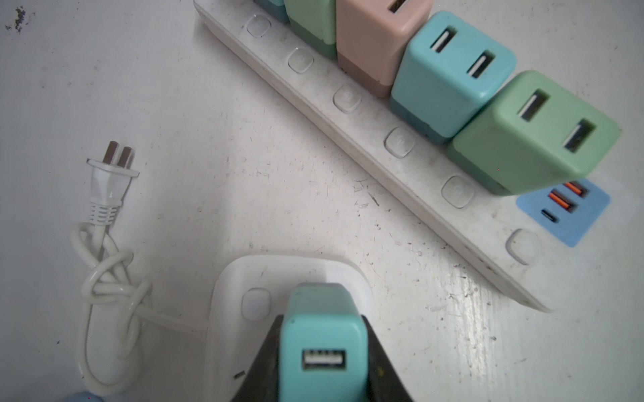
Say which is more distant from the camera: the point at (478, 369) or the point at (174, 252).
The point at (174, 252).

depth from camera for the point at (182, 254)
174 mm.

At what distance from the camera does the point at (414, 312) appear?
149 mm.

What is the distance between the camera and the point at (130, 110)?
199 mm.

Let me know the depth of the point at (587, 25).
163 mm.

